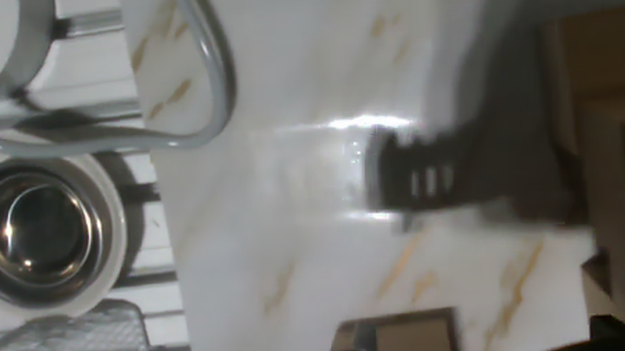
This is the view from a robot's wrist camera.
(1) Estimate depth: point (187, 34).
Solution: 13.0 inches
(2) How far away from the viewer does point (430, 272) sit?
Solution: 12.9 inches
(3) Tell me if point (528, 211) is nearer to the camera than 7.1 inches. Answer yes or no.
Solution: no
(4) what depth is point (131, 245) at
Solution: 13.9 inches
(5) What's the camera's distance to point (166, 231)?
Solution: 13.8 inches
(6) For this image, determine the depth of point (467, 137).
Solution: 12.4 inches
(7) Quick check: how far is point (528, 211) from point (187, 34)?
Solution: 7.7 inches
(8) Where along the depth axis is point (343, 39), counting from the camera?
Solution: 12.5 inches
